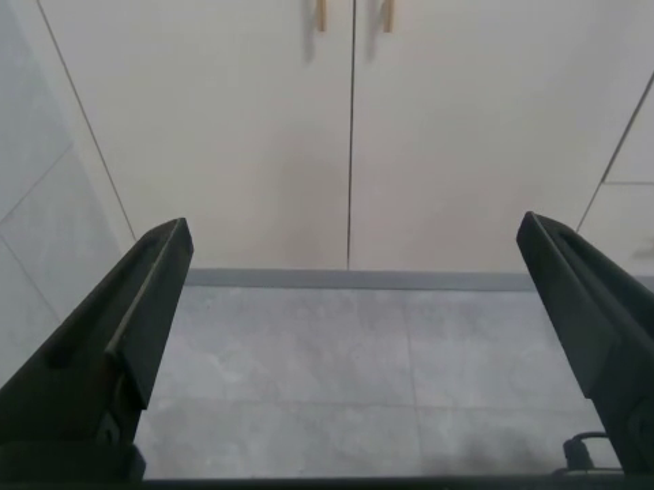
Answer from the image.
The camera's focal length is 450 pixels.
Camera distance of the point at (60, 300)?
about 68.2 centimeters

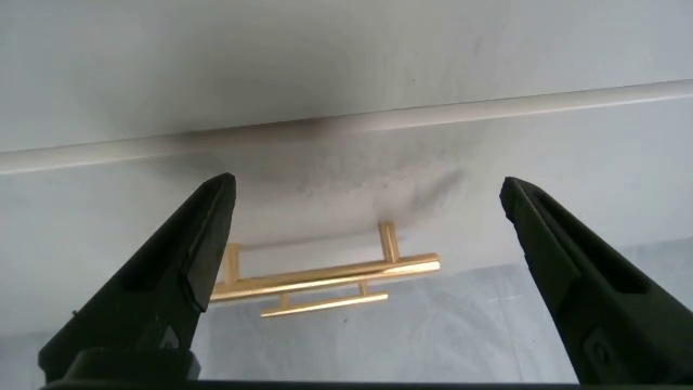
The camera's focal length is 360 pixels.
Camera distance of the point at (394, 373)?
about 60.6 centimeters

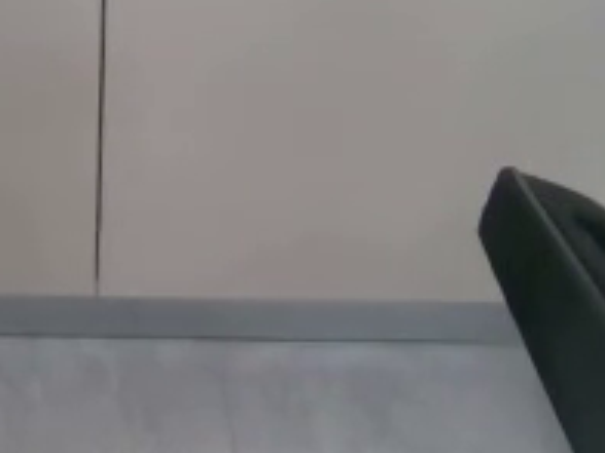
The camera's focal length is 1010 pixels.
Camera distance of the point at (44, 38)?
about 69.5 centimeters

